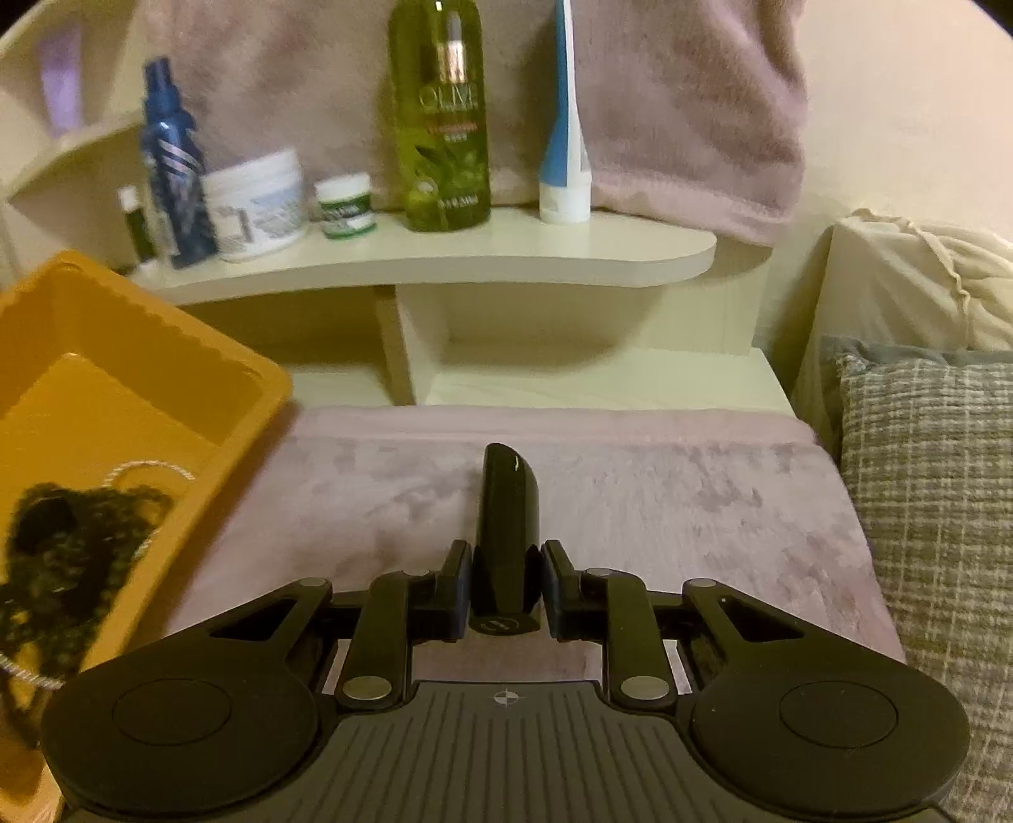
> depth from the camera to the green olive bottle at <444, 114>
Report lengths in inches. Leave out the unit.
7.3
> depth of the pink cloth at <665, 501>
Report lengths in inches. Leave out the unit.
8.2
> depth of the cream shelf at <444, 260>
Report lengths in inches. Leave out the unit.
8.1
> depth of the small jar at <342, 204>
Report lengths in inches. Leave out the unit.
8.8
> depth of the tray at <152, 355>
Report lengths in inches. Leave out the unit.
8.9
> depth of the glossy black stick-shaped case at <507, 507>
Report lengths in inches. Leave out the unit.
5.8
